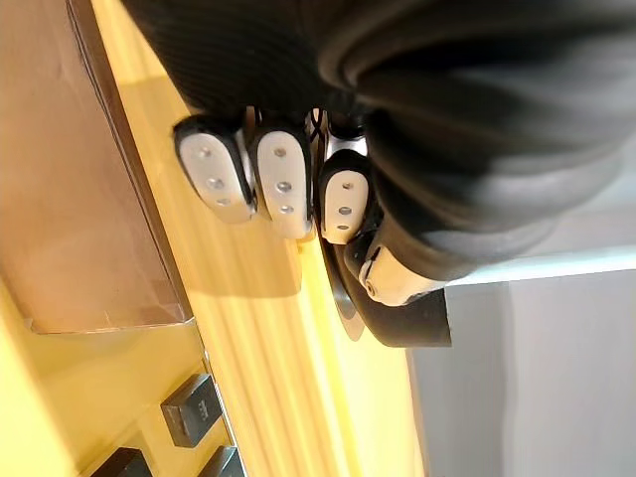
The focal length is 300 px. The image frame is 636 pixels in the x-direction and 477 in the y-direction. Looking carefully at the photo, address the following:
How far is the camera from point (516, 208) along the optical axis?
6.0 centimetres

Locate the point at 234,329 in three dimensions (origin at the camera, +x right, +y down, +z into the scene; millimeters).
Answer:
(-48, 40, 151)

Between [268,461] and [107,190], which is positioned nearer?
[268,461]

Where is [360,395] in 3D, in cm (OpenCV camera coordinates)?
(1.9, 8.8, 18.4)

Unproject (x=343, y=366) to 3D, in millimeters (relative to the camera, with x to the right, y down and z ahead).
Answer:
(7, 60, 157)

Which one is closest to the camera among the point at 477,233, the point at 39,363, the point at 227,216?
the point at 477,233

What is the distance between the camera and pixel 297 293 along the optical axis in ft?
0.456

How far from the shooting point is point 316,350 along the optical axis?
14.7 centimetres

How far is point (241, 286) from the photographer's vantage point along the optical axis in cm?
14.3

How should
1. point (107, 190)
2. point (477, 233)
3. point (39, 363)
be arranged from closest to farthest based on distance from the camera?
point (477, 233) → point (107, 190) → point (39, 363)

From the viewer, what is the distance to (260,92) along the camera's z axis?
0.257ft

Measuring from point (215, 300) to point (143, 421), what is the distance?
1.949 ft

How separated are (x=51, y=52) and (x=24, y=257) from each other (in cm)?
24.2

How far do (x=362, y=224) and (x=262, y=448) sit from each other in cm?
14.1

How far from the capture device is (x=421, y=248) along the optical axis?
7.7 cm

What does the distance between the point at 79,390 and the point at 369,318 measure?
1.790 feet

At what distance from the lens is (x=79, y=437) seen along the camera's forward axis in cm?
46.0

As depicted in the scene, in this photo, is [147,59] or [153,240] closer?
[147,59]

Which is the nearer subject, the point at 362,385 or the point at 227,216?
the point at 227,216

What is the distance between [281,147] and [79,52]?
325 millimetres

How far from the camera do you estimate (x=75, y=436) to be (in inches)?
17.83

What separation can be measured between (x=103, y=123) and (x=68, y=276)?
0.192 metres

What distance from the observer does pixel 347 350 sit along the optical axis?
0.548ft
